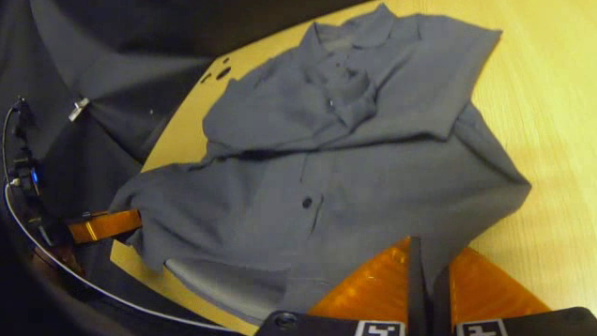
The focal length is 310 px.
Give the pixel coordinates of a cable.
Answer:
(98, 289)

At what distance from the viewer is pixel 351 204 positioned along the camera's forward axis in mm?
299

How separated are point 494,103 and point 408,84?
113 millimetres

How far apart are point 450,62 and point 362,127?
150 mm

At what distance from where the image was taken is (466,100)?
0.272m

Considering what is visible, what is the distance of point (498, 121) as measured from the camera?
0.251 m

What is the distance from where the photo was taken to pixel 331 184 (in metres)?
0.328

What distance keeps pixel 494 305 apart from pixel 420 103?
27.1 cm

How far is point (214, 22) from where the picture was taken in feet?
2.425

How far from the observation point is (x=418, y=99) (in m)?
0.310

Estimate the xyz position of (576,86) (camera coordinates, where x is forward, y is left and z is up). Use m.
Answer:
(0.207, -0.290, 0.090)

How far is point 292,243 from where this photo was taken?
0.309m

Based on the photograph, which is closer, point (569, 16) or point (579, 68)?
point (579, 68)

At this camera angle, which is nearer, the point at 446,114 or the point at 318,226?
the point at 446,114

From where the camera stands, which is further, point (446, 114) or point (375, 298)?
point (446, 114)

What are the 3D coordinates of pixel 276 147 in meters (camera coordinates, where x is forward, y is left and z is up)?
(0.383, 0.028, 0.027)

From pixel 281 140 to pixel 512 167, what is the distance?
267 millimetres

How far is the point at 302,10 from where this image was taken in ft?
2.189
